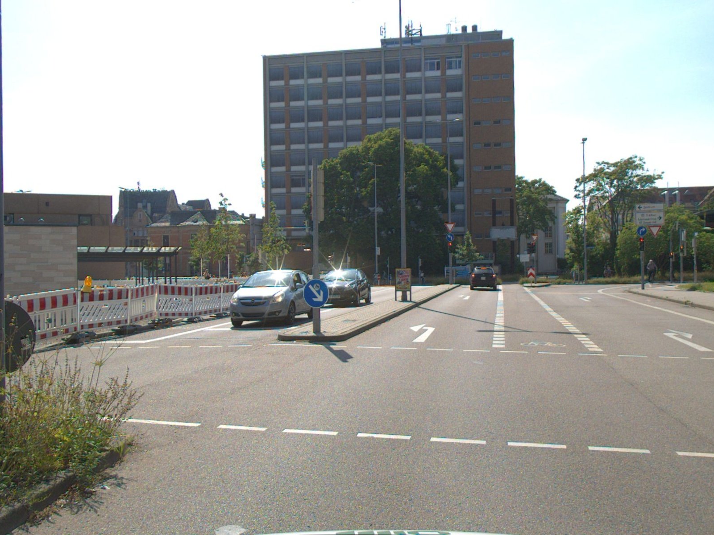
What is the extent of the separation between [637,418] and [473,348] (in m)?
6.09

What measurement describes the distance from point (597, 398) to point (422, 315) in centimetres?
1406

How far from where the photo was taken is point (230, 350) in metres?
13.6

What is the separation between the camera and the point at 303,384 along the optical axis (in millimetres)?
9498

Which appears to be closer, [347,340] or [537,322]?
[347,340]

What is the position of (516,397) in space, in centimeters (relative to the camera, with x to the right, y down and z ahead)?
(188, 147, 855)

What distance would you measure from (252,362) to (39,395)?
22.7 feet

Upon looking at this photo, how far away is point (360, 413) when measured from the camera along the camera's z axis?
753cm

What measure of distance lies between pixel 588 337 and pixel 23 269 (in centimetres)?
1644

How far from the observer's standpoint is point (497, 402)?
8.25 metres

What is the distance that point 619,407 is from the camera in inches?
317

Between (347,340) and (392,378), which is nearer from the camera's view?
(392,378)

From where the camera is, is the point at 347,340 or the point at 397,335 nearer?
the point at 347,340

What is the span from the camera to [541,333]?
1676 cm

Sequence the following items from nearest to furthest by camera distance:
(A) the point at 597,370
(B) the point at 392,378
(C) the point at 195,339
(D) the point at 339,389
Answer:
1. (D) the point at 339,389
2. (B) the point at 392,378
3. (A) the point at 597,370
4. (C) the point at 195,339

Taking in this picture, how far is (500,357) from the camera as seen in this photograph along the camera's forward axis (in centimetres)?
1232

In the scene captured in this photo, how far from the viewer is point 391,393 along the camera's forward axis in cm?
886

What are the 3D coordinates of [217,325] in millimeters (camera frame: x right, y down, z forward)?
(-3986, 1566, 20530)

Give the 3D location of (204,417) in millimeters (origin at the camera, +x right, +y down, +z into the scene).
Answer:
(-1571, 1466, 7412)

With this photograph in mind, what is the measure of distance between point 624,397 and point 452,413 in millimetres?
2428

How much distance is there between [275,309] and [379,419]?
11913 millimetres

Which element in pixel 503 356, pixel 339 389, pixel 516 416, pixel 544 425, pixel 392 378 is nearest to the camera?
pixel 544 425

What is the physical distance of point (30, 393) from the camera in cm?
515
